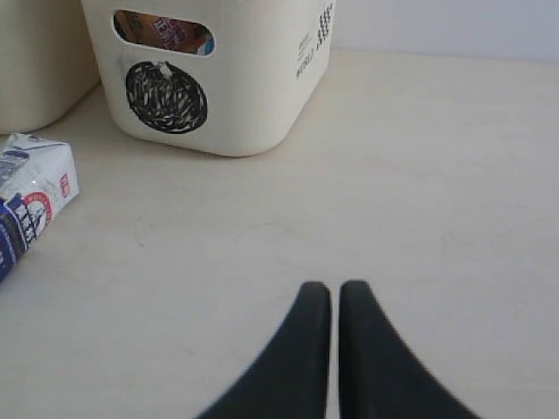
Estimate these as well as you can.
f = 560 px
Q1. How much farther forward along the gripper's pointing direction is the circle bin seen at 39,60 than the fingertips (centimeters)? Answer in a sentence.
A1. The approach depth from the fingertips to the circle bin seen at 39,60 is about 34.8 cm.

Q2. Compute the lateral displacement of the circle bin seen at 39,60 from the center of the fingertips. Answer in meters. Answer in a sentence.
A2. The side offset from the fingertips to the circle bin seen at 39,60 works out to 0.235 m to the left.

